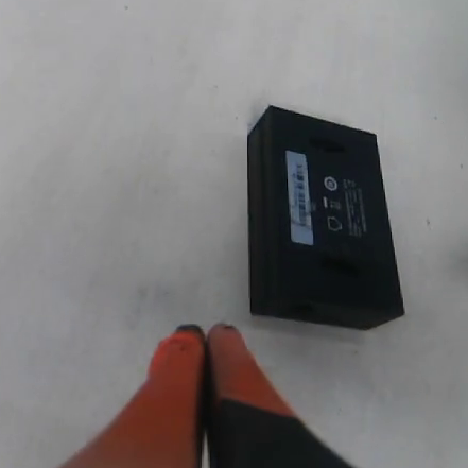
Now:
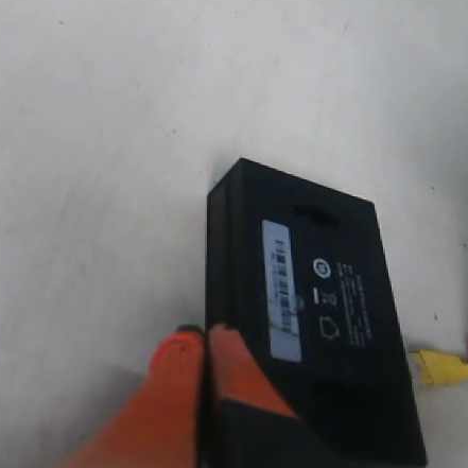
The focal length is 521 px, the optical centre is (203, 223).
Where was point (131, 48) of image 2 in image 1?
[181, 22]
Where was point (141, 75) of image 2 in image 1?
[190, 44]
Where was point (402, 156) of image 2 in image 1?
[410, 94]
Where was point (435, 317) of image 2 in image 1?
[428, 222]
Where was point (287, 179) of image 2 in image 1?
[301, 119]
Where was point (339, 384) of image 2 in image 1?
[335, 256]
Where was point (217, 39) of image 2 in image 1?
[249, 7]
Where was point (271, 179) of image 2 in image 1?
[289, 119]
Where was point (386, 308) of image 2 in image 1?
[375, 208]
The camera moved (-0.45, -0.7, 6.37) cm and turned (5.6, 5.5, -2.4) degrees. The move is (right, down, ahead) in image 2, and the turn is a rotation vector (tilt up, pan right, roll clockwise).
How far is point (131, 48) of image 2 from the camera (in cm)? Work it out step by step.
Match in image 1: (181, 22)
Lens distortion: small
Corrected for the turn = (181, 22) rotated by (-5.6, -5.5, 2.4) degrees = (139, 76)
Disparity in y = 76 - 48 = 28 px
Pixels from centre = 76 - 223 = -147 px
Depth = (focal length · move down - pixels from centre · move ahead) / disparity = (521 · (-0.7) - (-147) · 6.37) / 28 = (-364.7 - (-936.39)) / 28 = 571.69 / 28 = 20.4 cm
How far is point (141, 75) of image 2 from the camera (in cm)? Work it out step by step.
Match in image 1: (190, 44)
Lens distortion: small
Corrected for the turn = (190, 44) rotated by (-5.6, -5.5, 2.4) degrees = (147, 97)
Disparity in y = 97 - 75 = 22 px
Pixels from centre = 97 - 223 = -126 px
Depth = (focal length · move down - pixels from centre · move ahead) / disparity = (521 · (-0.7) - (-126) · 6.37) / 22 = (-364.7 - (-802.62)) / 22 = 437.92 / 22 = 19.9 cm
